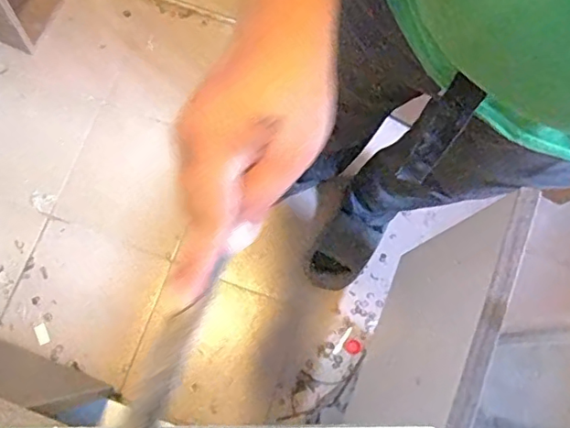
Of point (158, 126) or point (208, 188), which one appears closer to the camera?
point (208, 188)

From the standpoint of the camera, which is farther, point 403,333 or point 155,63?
point 155,63

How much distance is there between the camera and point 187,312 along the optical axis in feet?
3.780

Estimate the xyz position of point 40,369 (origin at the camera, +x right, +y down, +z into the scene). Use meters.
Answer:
(-0.497, 0.317, 1.073)

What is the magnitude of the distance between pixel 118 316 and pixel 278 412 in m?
0.392

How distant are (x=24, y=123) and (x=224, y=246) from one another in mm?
1170

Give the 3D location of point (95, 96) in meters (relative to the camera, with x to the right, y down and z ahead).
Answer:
(-0.466, -0.288, 1.304)

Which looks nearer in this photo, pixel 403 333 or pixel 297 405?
pixel 403 333

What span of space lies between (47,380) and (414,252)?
2.492 ft

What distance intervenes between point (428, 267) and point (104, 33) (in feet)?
3.163

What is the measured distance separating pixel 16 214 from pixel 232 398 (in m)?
0.637

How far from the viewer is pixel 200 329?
1146mm

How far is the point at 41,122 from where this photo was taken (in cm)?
127.0

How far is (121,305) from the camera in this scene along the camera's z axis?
115.9cm

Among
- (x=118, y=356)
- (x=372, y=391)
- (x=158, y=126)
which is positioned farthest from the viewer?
(x=158, y=126)

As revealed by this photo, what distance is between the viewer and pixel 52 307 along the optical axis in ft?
3.740

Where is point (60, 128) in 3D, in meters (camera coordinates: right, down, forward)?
(-0.540, -0.205, 1.271)

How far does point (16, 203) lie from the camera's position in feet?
3.976

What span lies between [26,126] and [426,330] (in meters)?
1.004

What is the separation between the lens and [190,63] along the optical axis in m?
1.339

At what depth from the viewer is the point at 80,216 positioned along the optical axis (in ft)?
3.984

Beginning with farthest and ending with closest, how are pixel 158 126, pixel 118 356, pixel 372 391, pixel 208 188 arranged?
pixel 158 126 > pixel 118 356 > pixel 372 391 > pixel 208 188

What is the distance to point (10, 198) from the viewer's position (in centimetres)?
121.2
